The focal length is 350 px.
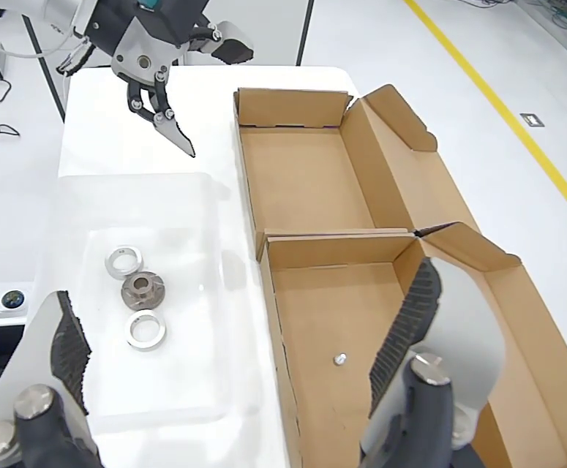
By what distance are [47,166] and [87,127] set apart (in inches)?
43.32

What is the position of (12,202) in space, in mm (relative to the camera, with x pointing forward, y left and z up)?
(1348, 1102, 134)

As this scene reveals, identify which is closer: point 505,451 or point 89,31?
point 89,31

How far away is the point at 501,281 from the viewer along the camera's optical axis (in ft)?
2.000

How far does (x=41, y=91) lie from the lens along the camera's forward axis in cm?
179.1

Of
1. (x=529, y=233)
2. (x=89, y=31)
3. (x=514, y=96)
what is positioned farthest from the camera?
(x=514, y=96)

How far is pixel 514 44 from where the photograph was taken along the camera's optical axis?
9.607 ft

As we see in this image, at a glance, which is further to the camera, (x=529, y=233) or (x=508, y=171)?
(x=508, y=171)

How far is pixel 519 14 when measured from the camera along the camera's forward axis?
3.338 metres

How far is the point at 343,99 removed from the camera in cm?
68.9

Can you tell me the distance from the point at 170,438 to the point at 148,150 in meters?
0.462

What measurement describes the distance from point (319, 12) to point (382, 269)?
2824mm

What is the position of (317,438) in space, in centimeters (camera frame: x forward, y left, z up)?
(37.8, -3.6, -23.0)

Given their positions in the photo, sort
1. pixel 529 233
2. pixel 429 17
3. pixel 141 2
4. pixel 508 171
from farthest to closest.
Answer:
pixel 429 17 → pixel 508 171 → pixel 529 233 → pixel 141 2

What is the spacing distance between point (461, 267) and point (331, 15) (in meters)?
2.773

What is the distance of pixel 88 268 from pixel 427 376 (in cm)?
48.1

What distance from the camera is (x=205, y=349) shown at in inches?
16.54

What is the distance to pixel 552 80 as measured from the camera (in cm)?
266.7

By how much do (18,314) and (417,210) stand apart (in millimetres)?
829

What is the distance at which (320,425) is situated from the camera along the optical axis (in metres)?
0.387

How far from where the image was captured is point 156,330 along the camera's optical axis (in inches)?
16.65

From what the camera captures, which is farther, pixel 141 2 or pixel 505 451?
pixel 505 451

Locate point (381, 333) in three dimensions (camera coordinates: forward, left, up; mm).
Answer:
(473, -128, -133)
